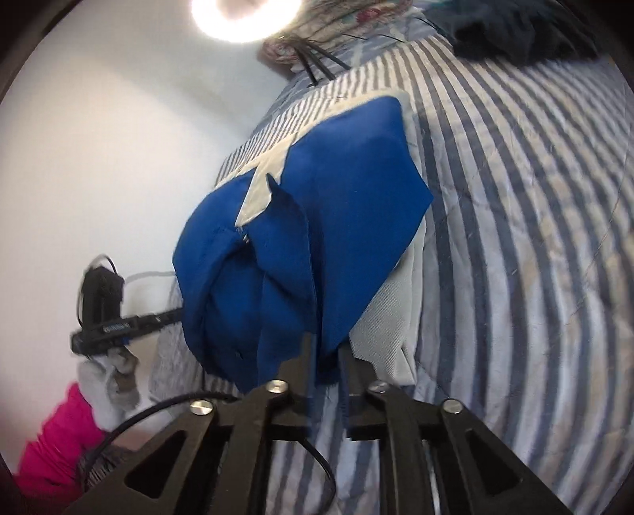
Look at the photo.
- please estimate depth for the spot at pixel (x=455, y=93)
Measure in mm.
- It's roughly 171 mm from the lens.
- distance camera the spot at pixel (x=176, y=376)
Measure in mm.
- 350 mm, roughly.
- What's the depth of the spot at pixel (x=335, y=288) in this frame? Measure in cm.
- 13.1 cm, roughly.
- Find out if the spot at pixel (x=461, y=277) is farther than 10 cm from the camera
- yes
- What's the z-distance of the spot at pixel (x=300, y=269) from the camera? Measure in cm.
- Looks like 14.4 cm.
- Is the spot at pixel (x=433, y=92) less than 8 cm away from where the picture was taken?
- no
